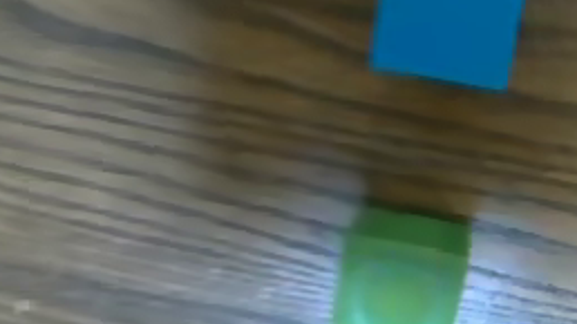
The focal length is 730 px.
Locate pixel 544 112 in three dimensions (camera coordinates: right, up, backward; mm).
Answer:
(57, 11, -158)

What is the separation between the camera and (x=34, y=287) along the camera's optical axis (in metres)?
0.196

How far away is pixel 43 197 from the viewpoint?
191 mm

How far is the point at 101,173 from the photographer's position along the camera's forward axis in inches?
7.34

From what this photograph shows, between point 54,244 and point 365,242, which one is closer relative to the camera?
point 365,242

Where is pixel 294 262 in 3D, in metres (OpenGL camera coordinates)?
(0.002, -0.024, -0.178)

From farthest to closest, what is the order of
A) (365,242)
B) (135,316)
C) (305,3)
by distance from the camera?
1. (135,316)
2. (305,3)
3. (365,242)

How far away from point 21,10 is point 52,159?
35 mm

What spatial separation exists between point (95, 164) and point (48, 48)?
29mm

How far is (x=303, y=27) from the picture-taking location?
6.63 inches

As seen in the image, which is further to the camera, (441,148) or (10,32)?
(10,32)

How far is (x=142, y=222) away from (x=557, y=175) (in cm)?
10.0

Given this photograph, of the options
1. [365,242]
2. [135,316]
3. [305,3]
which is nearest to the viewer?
[365,242]

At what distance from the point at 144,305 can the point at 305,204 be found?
50 mm

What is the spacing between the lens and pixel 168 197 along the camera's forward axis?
0.183m

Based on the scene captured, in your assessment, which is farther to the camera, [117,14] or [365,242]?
[117,14]

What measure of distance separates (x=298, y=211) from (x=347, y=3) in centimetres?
4.9

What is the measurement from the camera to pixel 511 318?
0.167 meters

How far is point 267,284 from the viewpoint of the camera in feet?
0.592

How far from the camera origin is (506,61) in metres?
0.132

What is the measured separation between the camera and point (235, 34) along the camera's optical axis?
17.2 cm

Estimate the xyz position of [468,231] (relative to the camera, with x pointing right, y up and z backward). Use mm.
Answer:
(42, -16, -165)

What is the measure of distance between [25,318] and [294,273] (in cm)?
7.3
